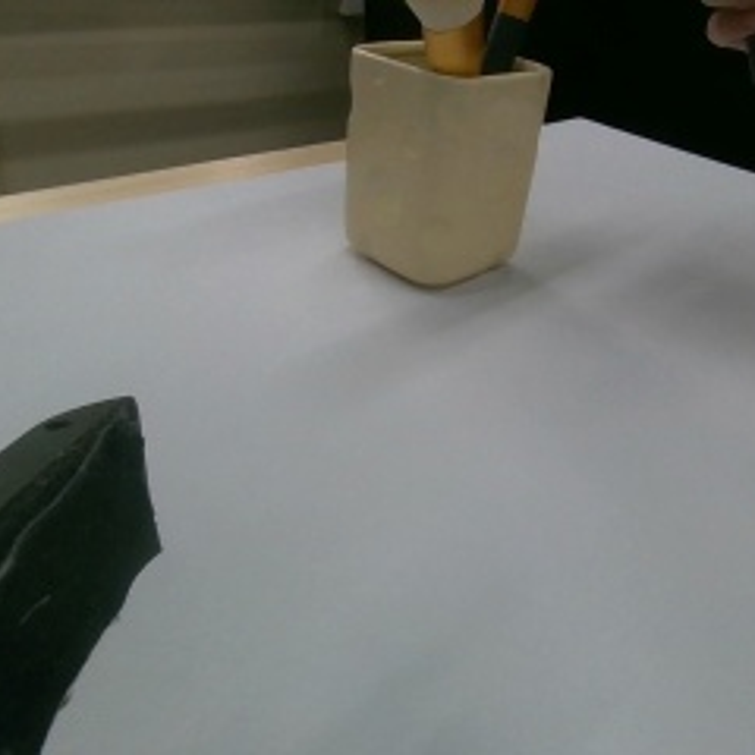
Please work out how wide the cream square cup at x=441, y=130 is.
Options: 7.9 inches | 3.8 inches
3.8 inches
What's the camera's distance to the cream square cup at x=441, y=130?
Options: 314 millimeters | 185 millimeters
314 millimeters
